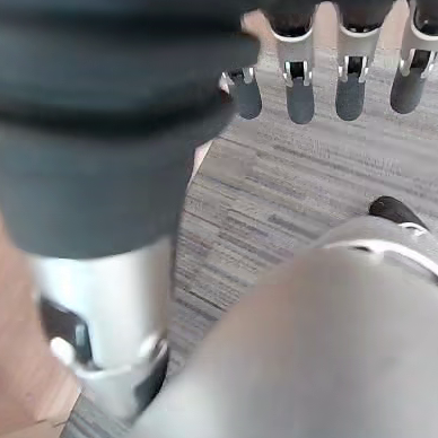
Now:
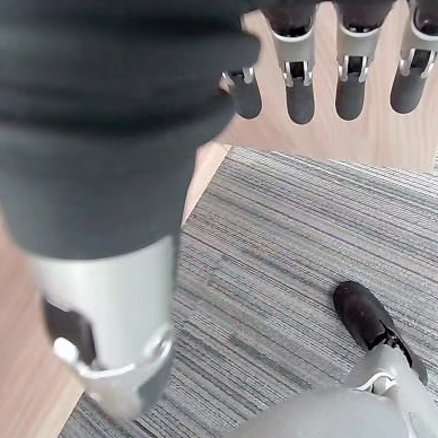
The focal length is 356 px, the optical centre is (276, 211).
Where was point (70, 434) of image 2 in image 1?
hidden
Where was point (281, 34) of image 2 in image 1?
on the gripper
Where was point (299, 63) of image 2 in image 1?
on the gripper
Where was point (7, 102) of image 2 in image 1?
on the gripper
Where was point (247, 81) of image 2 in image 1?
on the gripper
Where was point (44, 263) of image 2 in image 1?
on the gripper
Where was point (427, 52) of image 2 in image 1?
on the gripper
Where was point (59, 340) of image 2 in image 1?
on the gripper
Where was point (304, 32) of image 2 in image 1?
on the gripper
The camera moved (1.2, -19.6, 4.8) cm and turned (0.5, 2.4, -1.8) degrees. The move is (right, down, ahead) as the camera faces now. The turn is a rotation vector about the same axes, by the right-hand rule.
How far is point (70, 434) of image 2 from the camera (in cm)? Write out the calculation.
Match in image 1: hidden, so can't triangulate
Depth ≈ 61.3 cm
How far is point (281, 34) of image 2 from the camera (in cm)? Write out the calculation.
Match in image 1: it moves with the camera, so can't triangulate
Depth ≈ 14.2 cm
